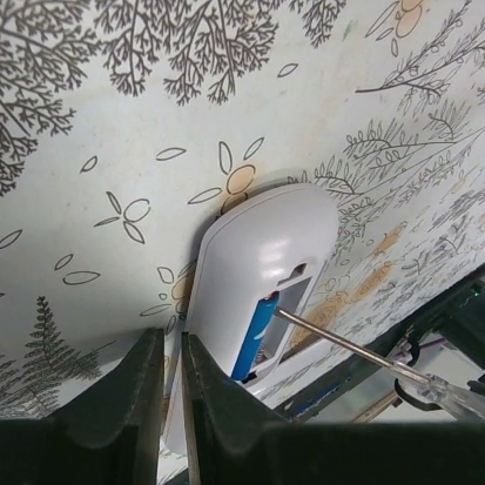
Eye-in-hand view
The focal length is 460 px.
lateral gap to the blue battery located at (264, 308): right: 1.1 inches
